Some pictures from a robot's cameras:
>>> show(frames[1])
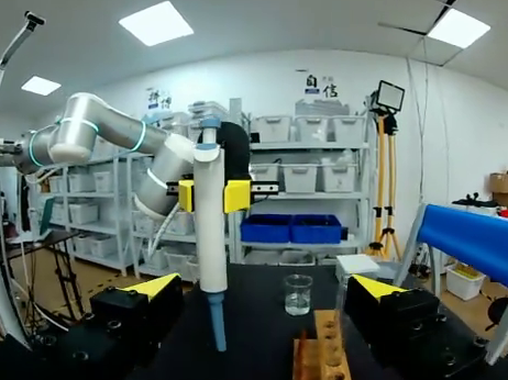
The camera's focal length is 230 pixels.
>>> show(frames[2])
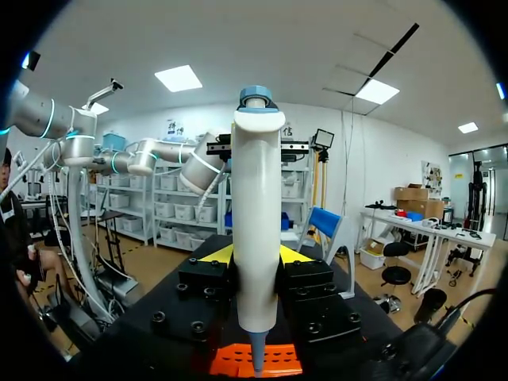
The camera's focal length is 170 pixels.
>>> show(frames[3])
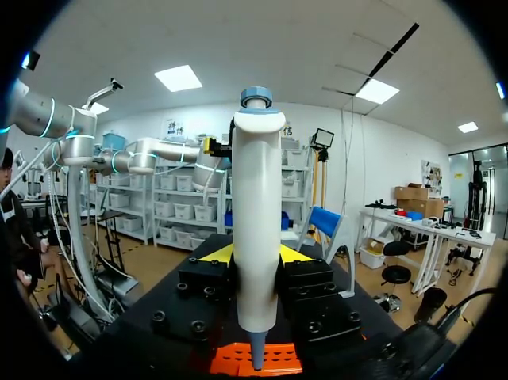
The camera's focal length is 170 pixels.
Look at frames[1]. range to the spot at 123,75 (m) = 2.7
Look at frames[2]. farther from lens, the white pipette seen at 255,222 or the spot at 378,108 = spot at 378,108
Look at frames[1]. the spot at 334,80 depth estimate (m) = 2.3
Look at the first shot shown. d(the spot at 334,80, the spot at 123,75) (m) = 2.9
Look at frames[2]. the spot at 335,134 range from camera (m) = 2.7
